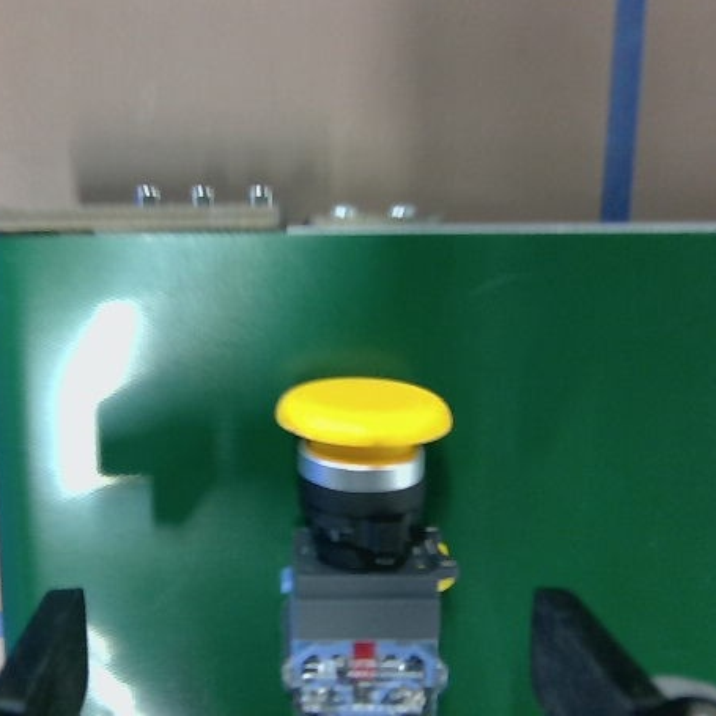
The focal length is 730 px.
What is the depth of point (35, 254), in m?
0.182
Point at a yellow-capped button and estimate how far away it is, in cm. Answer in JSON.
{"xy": [358, 413], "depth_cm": 17.4}
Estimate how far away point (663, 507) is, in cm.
19.1
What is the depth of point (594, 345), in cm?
18.5
